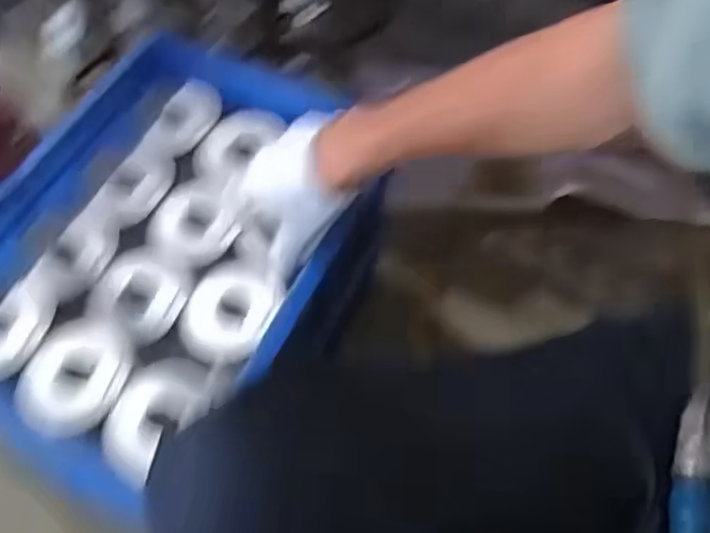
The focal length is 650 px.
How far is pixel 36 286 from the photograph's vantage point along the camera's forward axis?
21.81 inches

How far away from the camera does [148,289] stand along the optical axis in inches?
22.40

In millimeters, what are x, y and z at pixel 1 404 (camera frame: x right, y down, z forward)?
(-285, 111, 503)

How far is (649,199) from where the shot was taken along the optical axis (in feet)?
2.999

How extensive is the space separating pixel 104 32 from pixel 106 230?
0.380 metres

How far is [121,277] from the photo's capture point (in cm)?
56.7

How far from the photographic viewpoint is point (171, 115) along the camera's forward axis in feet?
2.163

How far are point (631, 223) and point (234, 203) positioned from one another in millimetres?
565

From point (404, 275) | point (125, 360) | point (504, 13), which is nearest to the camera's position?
point (125, 360)

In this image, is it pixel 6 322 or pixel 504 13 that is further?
pixel 504 13

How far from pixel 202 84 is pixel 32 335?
30.3cm

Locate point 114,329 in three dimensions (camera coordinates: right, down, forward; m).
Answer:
(-0.206, 0.054, 0.540)

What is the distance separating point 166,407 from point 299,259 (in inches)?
6.41

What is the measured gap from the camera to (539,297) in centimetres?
85.9

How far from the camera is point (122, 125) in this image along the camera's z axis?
2.087ft

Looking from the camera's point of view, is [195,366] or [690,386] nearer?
[690,386]

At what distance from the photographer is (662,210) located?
91.8 centimetres

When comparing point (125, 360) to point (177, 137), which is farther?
point (177, 137)

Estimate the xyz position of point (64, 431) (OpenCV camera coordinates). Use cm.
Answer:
(-23.0, 13.0, 49.8)

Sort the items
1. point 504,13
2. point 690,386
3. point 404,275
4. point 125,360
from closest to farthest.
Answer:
point 690,386, point 125,360, point 404,275, point 504,13

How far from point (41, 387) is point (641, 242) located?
2.473 feet

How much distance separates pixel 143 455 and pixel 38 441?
8.4 centimetres

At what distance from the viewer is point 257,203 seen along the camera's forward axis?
60.1 cm
